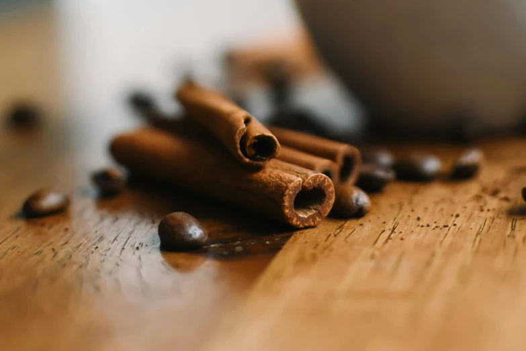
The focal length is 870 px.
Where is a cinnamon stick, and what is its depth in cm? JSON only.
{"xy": [227, 175], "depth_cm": 20.5}
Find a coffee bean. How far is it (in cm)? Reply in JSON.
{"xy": [181, 232], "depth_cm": 18.7}
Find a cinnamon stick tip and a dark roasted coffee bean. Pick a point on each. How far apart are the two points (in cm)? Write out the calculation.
Cinnamon stick tip: at (309, 201), depth ≈ 19.9 cm
Dark roasted coffee bean: at (418, 167), depth ≈ 22.4 cm
Gap across the image ≈ 3.0 cm
Depth gap = 22.4 - 19.9 = 2.5 cm
Distance = sqrt(gap across the image^2 + depth gap^2) = sqrt(3.0^2 + 2.5^2) = 3.9 cm
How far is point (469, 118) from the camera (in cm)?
25.6
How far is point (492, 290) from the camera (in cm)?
16.5
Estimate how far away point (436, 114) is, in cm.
25.9
